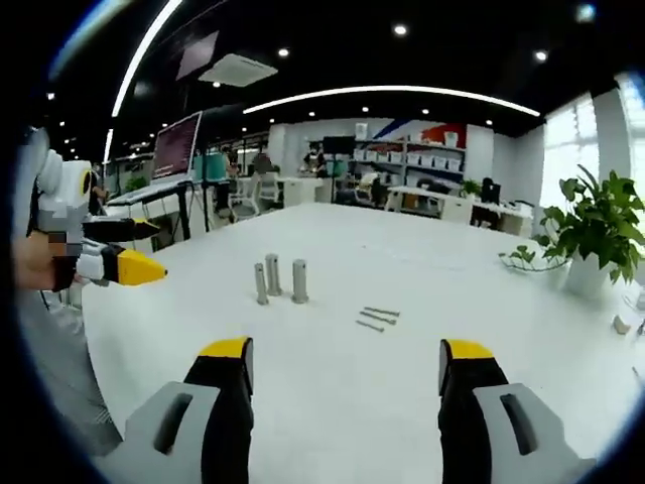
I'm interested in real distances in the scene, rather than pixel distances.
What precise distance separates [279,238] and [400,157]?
16.920 feet

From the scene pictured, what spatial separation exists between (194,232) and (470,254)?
218.0 centimetres

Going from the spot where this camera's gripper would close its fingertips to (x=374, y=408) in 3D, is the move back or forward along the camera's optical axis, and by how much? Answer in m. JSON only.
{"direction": "forward", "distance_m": 0.026}

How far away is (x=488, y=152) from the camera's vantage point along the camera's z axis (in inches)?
157.15

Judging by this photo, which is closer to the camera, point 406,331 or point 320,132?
point 406,331

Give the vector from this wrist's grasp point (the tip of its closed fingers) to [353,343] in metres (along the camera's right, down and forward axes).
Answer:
(0.016, 0.055, 0.113)

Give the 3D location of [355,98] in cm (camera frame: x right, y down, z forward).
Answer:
(48.5, -381.2, 454.1)

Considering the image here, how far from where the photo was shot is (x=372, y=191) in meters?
4.47

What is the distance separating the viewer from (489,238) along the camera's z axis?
0.74 m

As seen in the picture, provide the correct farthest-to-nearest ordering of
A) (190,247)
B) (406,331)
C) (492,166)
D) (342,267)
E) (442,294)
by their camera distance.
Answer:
(492,166) → (190,247) → (342,267) → (442,294) → (406,331)

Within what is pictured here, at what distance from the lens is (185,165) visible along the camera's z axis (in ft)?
1.76

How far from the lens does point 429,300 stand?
326 millimetres

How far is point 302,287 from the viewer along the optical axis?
30.5 cm

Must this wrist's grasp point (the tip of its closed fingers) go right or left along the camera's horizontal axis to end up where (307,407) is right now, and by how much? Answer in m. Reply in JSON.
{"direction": "left", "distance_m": 0.030}

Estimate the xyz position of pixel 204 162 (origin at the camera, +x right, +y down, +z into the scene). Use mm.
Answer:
(-1135, -716, 1477)

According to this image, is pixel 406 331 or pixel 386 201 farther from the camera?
pixel 386 201

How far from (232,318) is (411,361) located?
0.24 meters

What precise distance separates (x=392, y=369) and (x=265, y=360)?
5.44 inches

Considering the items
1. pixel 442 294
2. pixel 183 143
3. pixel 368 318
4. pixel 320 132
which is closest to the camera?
pixel 368 318

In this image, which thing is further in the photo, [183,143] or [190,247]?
[183,143]

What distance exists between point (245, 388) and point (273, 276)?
0.23m

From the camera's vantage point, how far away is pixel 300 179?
11.895 feet

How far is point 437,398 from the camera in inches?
6.08

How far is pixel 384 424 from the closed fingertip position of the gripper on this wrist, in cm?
10.2

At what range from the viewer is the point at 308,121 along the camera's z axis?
552.5 centimetres

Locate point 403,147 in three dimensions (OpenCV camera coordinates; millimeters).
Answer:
(1707, -2504, 4838)

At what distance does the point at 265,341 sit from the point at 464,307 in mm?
309
